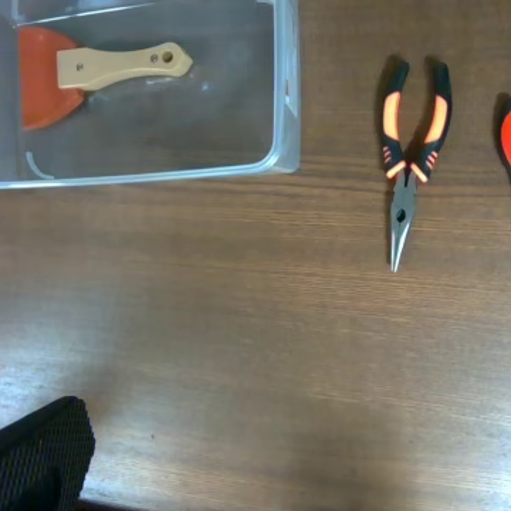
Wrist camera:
### Would you say the container at (203, 125) is left or right of the gripper?
left

### Where does the container at (203, 125) lie vertically with respect to the gripper's line of approach, according to the wrist camera?
up 4 millimetres

### How far ahead of the fingertips, along the approach axis, is the container at (203, 125)?
roughly 357 millimetres

